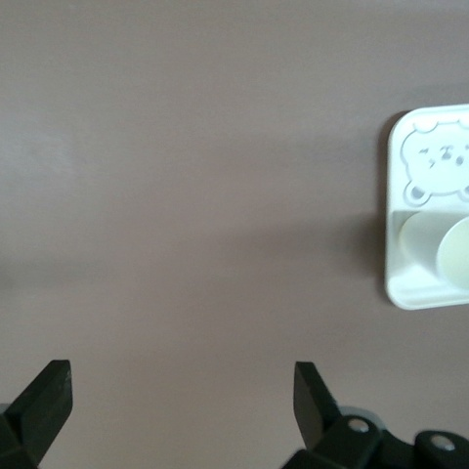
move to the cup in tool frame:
25.7 centimeters right / 3.5 centimeters up / 19.6 centimeters forward
